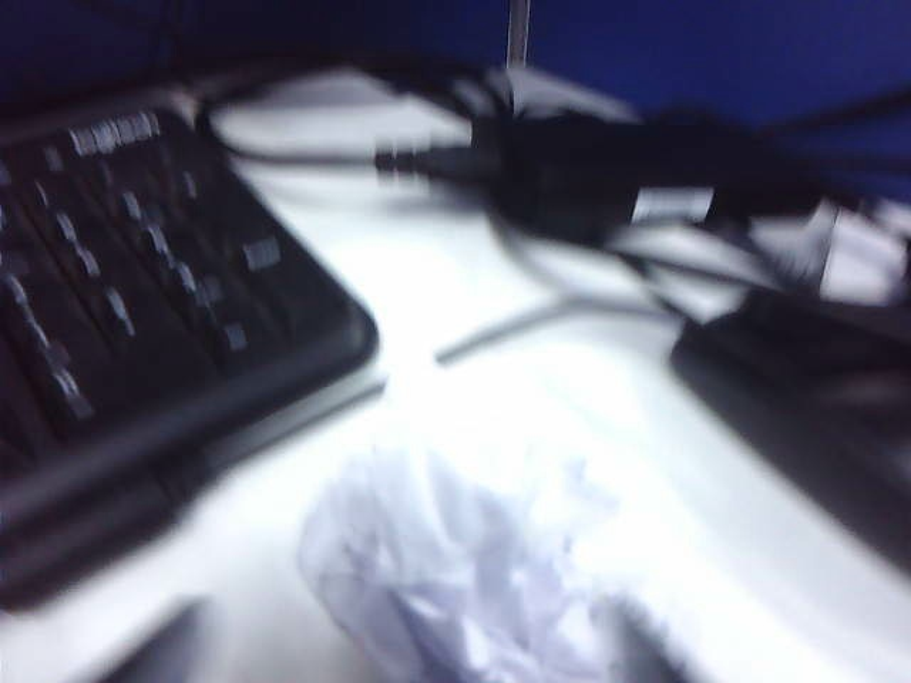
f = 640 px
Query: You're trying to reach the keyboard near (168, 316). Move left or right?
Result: left
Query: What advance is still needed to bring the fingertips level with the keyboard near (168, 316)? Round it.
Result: 9 cm
